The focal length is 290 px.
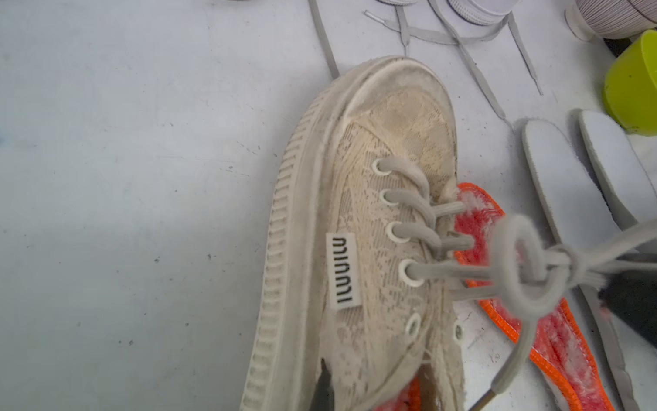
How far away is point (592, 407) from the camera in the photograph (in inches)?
7.95

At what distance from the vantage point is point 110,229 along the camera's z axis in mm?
140

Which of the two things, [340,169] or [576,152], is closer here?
[340,169]

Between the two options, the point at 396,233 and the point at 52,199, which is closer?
the point at 396,233

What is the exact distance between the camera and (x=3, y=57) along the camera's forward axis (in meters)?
0.144

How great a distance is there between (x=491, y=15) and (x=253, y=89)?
0.802ft

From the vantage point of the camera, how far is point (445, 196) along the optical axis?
133 mm

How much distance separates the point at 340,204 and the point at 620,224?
318 millimetres

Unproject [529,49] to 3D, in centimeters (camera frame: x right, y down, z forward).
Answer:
(21.8, -15.7, 32.4)

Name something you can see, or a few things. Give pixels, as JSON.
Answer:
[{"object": "shoelace", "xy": [522, 271]}]

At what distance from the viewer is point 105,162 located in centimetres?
14.7

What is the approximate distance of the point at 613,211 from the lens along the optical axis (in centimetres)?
27.9

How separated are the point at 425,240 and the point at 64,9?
0.211 m

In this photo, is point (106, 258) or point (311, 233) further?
point (106, 258)

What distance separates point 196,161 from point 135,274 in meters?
0.061

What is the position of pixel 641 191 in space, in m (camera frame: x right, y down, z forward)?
(0.317, -0.012, 0.295)

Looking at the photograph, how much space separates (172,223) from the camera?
150 mm

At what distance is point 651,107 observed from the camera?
304mm
